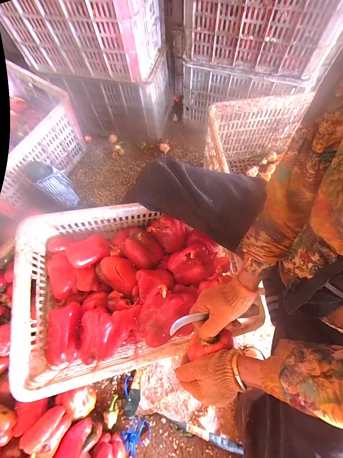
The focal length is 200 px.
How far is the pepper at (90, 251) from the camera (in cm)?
52.9
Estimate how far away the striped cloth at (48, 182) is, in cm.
79.7
